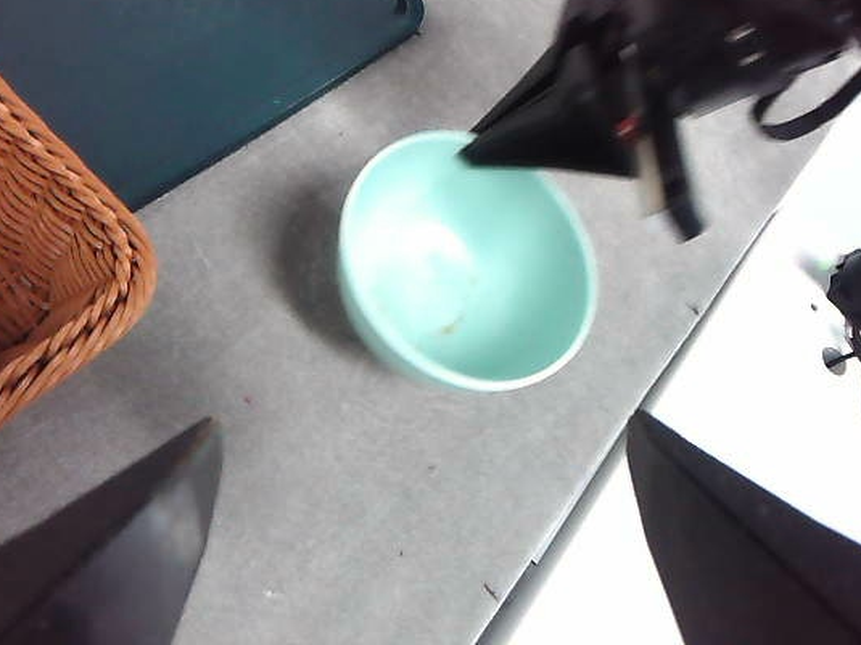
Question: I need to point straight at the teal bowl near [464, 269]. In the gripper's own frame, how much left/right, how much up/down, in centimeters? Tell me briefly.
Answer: You'd move 1.9 cm to the right and 7.1 cm down.

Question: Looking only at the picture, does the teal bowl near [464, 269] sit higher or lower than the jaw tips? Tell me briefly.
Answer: In the picture, the teal bowl near [464, 269] appears higher than the jaw tips.

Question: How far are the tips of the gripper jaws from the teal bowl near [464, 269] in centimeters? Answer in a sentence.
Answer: From the fingertips, the distance to the teal bowl comes to 27.2 cm.

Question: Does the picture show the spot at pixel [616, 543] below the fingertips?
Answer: Yes.

